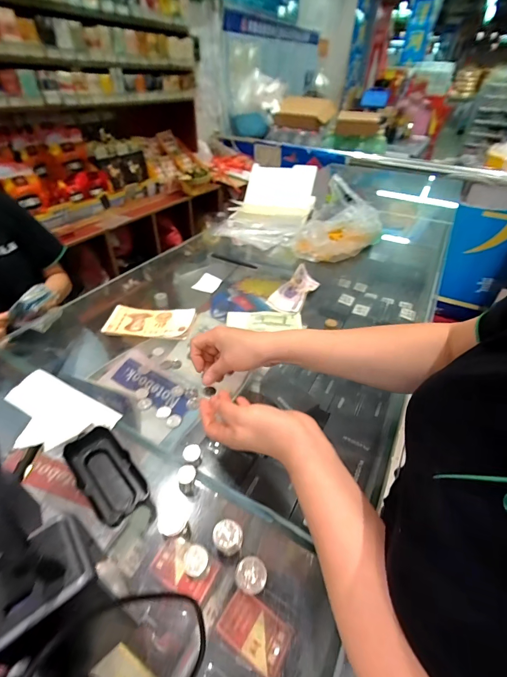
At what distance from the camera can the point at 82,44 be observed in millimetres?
1239

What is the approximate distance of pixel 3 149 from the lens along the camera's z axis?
47.66 inches

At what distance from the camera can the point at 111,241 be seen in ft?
5.013

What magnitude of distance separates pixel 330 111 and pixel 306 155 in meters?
0.399

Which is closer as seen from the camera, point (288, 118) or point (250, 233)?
point (250, 233)

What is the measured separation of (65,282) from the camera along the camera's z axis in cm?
98.6

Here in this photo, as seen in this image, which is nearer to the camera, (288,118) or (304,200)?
(304,200)

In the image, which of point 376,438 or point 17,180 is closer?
point 376,438

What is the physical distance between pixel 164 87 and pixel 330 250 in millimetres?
1604

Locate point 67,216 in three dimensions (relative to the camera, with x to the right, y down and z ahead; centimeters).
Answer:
(-79.0, -52.2, 135.0)

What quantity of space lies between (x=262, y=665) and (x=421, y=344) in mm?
411

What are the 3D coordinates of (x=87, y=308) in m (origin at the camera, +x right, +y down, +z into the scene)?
(-0.808, -0.148, 1.560)

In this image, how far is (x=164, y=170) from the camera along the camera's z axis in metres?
1.841

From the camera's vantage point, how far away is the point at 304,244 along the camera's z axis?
769mm

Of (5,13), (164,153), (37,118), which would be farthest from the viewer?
(164,153)

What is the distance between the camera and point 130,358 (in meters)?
0.672

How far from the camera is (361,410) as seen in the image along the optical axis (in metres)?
0.549

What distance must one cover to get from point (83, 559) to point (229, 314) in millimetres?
436

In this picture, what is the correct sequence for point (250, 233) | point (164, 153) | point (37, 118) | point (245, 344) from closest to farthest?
point (245, 344), point (250, 233), point (37, 118), point (164, 153)

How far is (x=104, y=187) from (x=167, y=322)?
1.262 m

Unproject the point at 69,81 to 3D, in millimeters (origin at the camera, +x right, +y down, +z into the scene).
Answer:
(-730, -1022, 1245)

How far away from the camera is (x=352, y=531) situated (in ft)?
0.864

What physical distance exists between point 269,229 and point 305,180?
25.1cm
